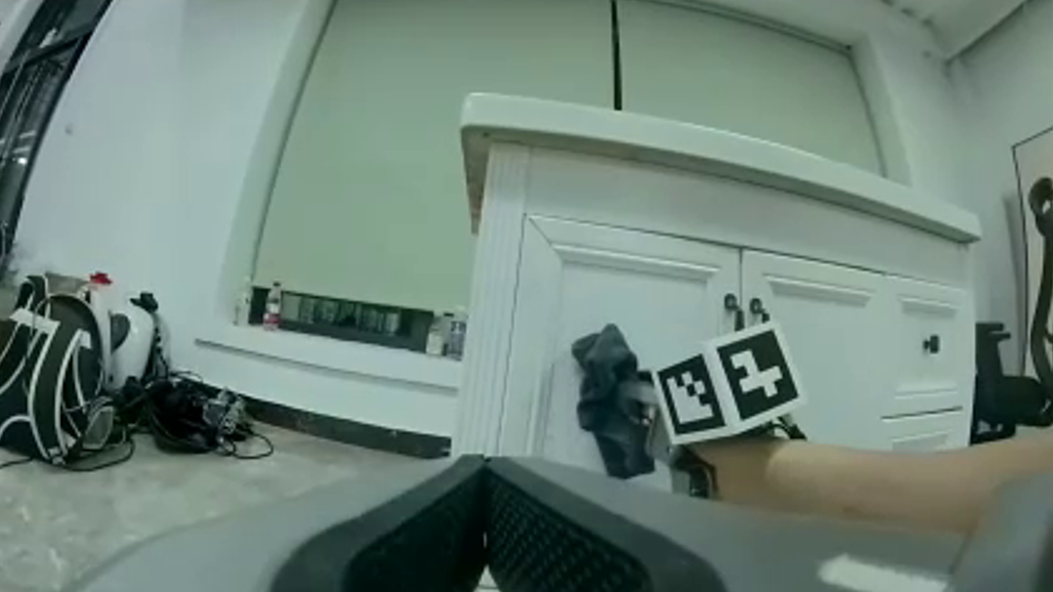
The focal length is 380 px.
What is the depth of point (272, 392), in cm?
145.2
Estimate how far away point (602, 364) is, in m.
0.37
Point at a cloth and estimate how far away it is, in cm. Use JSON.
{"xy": [607, 405], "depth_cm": 36.9}
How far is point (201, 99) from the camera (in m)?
1.74
